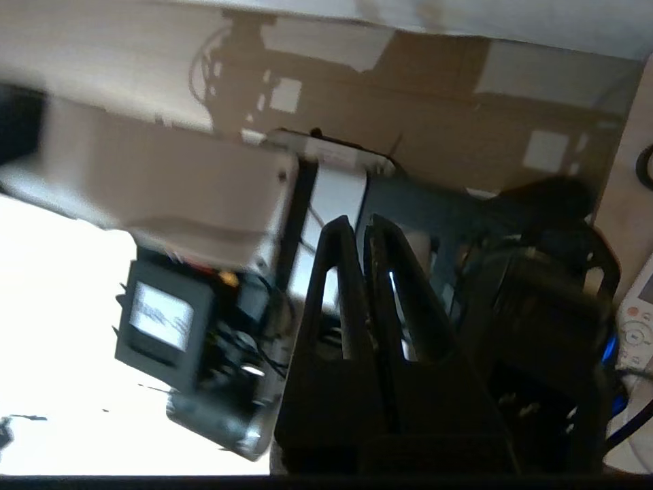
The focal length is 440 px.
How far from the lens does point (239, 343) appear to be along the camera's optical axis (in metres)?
0.518

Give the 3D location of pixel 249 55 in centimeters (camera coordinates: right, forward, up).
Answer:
(-22.6, 127.9, 55.2)

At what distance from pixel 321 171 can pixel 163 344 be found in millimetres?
274

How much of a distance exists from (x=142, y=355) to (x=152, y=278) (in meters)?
0.097

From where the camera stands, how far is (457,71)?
3.540 ft

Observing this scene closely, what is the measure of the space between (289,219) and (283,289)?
0.079 m

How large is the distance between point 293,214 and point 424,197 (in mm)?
137

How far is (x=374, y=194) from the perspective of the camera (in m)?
0.438

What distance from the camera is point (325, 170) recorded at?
1.484 ft

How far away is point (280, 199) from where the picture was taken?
0.469 metres

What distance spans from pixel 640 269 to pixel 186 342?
512 millimetres

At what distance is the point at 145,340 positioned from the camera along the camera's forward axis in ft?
1.710

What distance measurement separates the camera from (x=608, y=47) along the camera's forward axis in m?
0.552

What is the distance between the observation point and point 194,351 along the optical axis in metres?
0.500

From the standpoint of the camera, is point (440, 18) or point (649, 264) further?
point (440, 18)

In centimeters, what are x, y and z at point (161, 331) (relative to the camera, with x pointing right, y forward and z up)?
(-19.3, 51.1, -10.1)

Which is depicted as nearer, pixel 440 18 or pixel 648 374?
pixel 648 374

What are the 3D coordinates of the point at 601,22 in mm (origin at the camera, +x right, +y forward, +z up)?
(321, 504, 259)

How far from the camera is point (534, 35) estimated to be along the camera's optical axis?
576mm

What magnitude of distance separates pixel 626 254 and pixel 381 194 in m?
0.284
